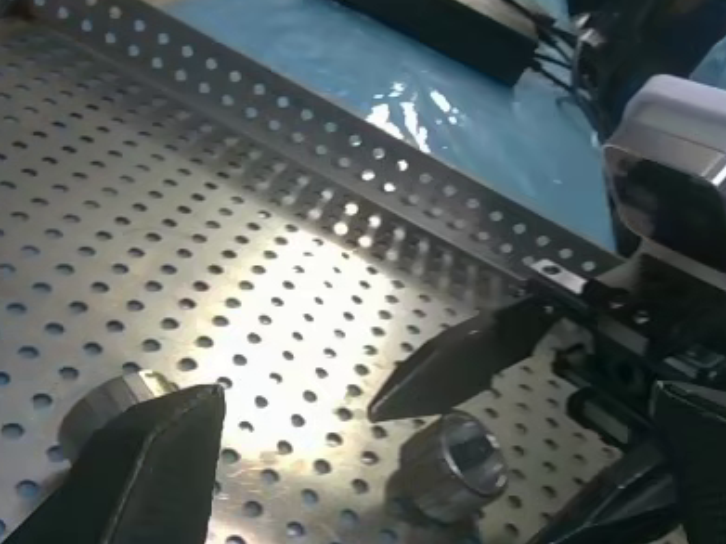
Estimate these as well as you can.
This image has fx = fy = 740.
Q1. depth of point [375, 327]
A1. 325 mm

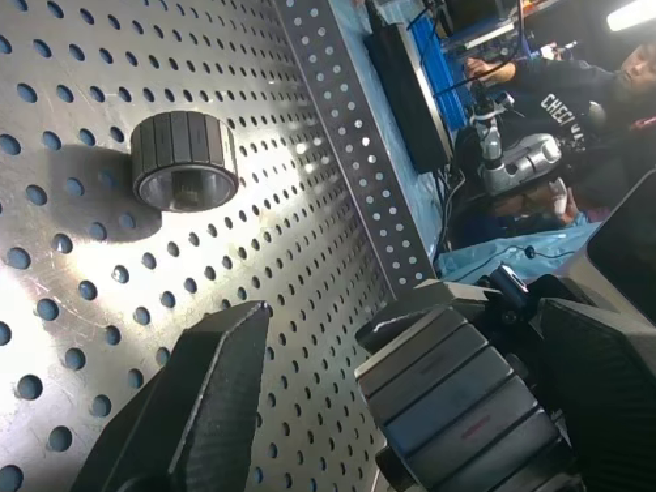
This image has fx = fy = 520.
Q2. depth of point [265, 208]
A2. 275 mm

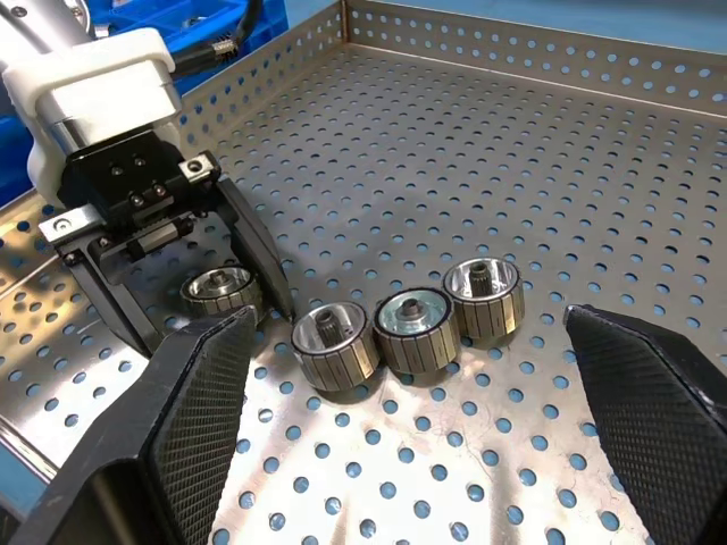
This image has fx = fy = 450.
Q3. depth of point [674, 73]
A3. 326 mm

